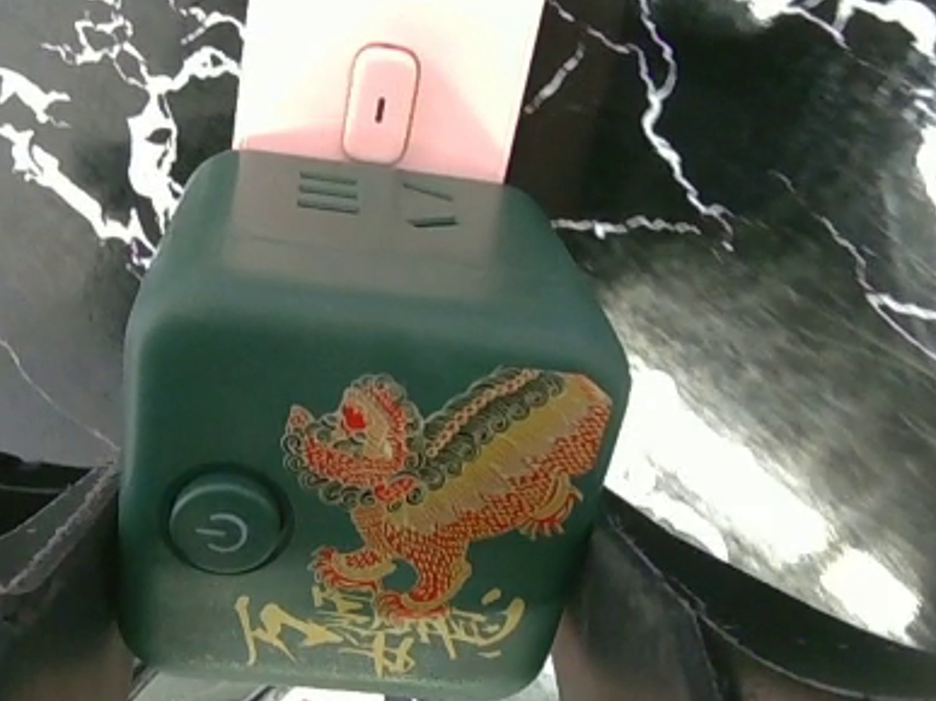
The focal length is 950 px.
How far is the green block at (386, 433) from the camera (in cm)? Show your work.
True span ≈ 5.3 cm
Edges: (129, 402), (606, 460)
Span in the image = √((606 - 129)² + (460 - 402)²) = 481 px
Distance from the camera = focal length · true span / span in the image = 950 · 5.3 / 481 = 10.5 cm
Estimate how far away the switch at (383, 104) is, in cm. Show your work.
True span ≈ 1.1 cm
Edges: (347, 99), (411, 109)
Span in the image = √((411 - 347)² + (109 - 99)²) = 65 px
Distance from the camera = focal length · true span / span in the image = 950 · 1.1 / 65 = 16.1 cm
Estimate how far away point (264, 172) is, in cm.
13.8
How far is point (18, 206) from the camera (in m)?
0.252
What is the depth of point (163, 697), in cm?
18.0
